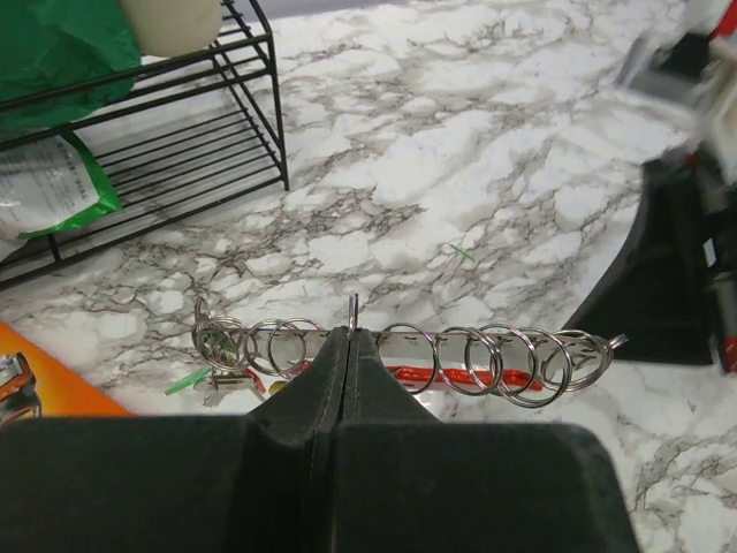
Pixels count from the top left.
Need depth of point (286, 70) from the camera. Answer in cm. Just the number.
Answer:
53.2
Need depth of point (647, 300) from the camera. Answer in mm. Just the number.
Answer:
233
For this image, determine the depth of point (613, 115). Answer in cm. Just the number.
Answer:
55.5
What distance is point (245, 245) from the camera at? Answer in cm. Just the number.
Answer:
42.2
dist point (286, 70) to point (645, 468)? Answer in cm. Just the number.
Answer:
54.5
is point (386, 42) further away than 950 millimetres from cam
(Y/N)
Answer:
N
